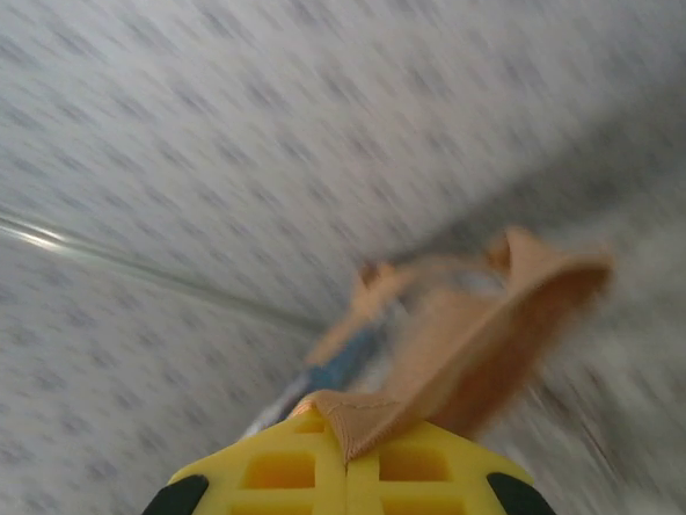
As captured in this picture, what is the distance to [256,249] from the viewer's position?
785 millimetres

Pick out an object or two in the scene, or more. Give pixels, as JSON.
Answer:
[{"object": "shirt", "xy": [479, 333]}]

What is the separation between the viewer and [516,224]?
61.6cm

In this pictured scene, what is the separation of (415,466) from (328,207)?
23.01 inches

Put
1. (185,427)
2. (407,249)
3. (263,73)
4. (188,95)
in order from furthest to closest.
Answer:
(185,427)
(407,249)
(188,95)
(263,73)

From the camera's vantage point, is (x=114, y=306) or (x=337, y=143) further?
(x=114, y=306)

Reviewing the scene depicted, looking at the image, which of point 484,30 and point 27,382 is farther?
point 27,382

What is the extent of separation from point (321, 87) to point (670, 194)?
39.6 cm

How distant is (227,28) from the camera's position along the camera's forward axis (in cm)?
42.4

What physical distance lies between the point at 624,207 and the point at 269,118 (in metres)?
0.432

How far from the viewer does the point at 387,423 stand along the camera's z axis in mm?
79

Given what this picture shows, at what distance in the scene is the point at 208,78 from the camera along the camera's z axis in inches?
18.81

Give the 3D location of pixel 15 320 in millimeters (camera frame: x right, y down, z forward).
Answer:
(-561, 108, 766)

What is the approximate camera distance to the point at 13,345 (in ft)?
2.468

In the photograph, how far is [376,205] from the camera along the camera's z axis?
0.628 metres

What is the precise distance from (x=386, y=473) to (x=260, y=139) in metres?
0.520

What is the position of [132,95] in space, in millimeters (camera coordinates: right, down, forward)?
(-242, -187, 515)

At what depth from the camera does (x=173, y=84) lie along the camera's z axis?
19.39 inches
